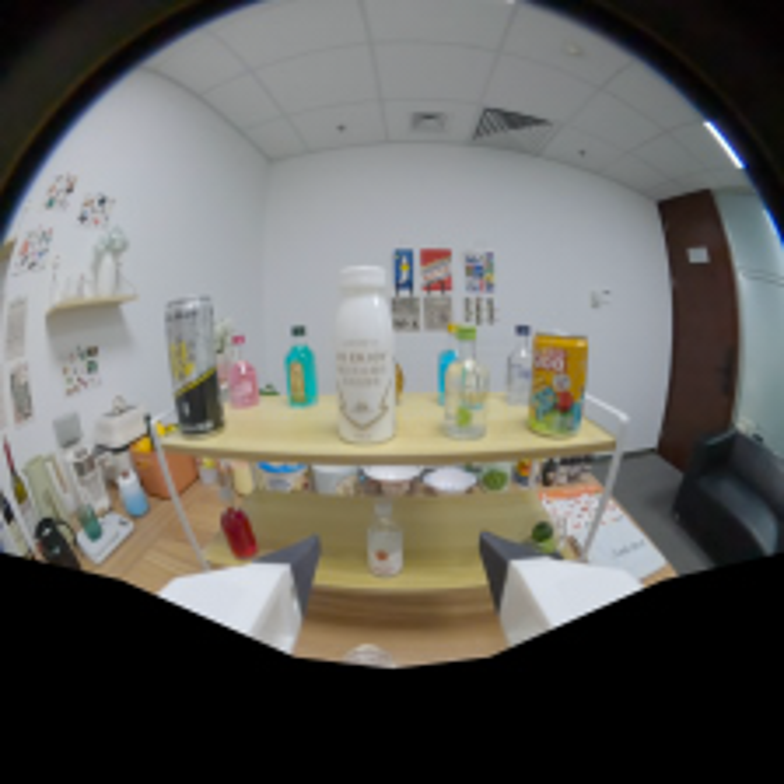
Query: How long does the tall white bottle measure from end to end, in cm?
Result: Around 14.6 cm.
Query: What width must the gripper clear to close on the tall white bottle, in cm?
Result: Around 4.6 cm.
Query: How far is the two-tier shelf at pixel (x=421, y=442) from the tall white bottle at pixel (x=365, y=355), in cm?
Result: Around 8.9 cm.
